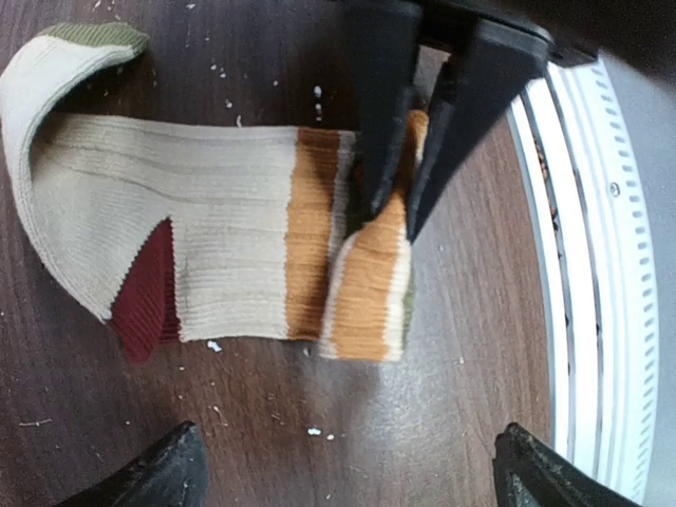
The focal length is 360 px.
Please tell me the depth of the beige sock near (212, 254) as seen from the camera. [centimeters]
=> 11.9
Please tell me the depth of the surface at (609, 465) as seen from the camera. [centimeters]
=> 17.7
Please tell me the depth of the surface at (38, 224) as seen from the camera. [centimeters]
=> 9.6
